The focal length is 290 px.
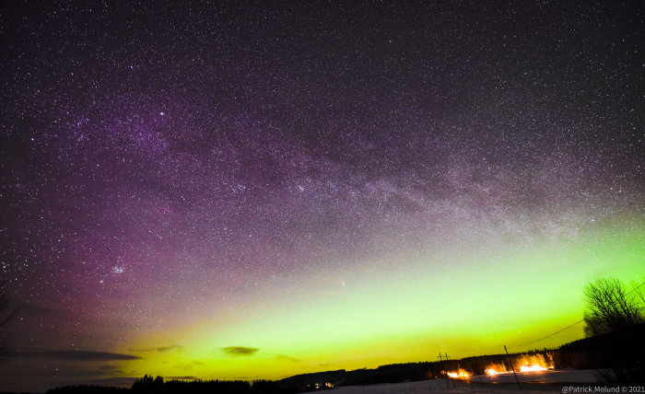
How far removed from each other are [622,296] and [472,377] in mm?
32292

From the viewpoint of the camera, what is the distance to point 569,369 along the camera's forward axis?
4212cm

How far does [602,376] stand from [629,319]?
20043mm

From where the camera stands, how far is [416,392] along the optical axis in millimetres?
37250

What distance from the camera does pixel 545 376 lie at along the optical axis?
35156 mm

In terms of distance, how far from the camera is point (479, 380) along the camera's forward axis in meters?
49.8

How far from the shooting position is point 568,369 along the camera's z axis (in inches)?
1668

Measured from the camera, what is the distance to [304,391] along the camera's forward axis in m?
65.2

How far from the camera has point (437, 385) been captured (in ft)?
164

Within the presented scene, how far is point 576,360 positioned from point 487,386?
16.6m

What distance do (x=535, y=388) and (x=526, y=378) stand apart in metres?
15.6

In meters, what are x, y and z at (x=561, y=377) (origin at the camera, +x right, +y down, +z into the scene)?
(25.78, 19.52, 31.16)

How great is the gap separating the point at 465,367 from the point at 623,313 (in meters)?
45.1

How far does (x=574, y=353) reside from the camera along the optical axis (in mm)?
42031

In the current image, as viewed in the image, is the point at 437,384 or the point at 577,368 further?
the point at 437,384

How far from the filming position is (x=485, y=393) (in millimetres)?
26656

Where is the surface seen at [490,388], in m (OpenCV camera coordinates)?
(18.06, 20.64, 31.05)

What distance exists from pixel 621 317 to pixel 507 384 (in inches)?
744

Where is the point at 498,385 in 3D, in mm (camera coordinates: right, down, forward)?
(21216, 22656, 34750)
